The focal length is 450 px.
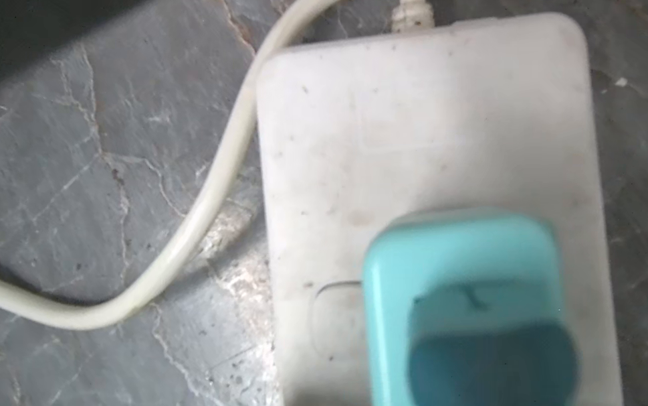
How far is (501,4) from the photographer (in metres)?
0.122

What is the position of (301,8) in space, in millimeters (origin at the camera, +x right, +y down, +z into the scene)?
(-6, -54, 133)

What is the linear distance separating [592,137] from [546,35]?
24mm

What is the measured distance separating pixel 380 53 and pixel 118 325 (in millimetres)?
114

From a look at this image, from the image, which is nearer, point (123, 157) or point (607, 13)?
point (607, 13)

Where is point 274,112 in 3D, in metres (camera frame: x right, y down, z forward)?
(-0.011, -0.020, 0.109)

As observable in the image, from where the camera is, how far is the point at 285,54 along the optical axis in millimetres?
108

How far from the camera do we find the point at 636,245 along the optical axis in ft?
0.369

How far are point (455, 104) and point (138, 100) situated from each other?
104mm

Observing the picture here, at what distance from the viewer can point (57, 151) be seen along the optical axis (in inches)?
6.34

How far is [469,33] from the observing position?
0.314 feet

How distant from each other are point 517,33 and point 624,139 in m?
0.050

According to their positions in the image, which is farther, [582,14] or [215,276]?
[215,276]

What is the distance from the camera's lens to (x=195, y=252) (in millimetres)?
148

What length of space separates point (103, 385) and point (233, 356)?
1.67 inches

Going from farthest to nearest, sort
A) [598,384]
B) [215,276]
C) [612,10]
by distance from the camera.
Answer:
1. [215,276]
2. [612,10]
3. [598,384]

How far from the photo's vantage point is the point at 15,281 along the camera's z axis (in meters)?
0.165

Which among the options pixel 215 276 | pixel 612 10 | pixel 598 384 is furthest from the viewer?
pixel 215 276

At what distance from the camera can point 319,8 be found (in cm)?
13.3

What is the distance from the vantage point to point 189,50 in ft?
0.489

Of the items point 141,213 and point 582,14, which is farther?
point 141,213

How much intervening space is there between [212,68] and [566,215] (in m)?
0.111

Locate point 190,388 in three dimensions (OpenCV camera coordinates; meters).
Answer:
(-0.038, 0.052, 0.149)
